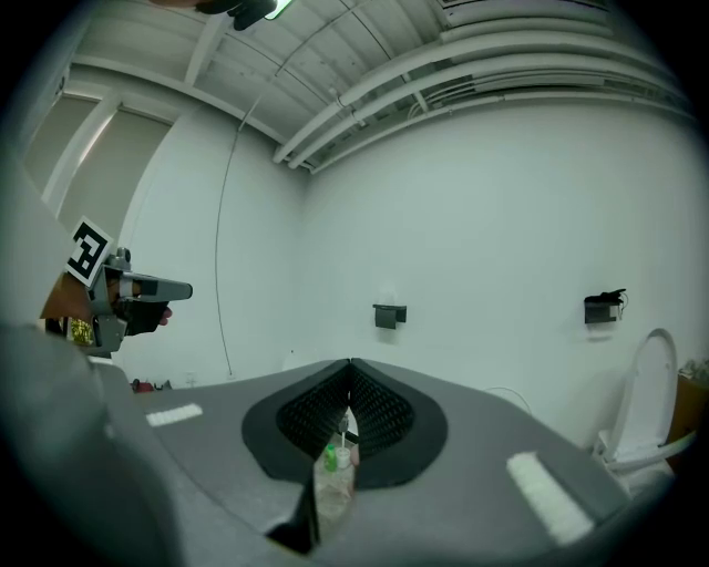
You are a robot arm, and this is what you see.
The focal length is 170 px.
How distant is the surface at (451, 326) from the surface at (236, 177)? Estimated: 7.3 ft.
The surface at (221, 253) — depth? 4.1 ft, roughly.
Need depth of the surface at (451, 326) from the camera. 3.0 ft or so.
How far into the scene is the surface at (236, 177), counting from the camera? 4.3 ft.
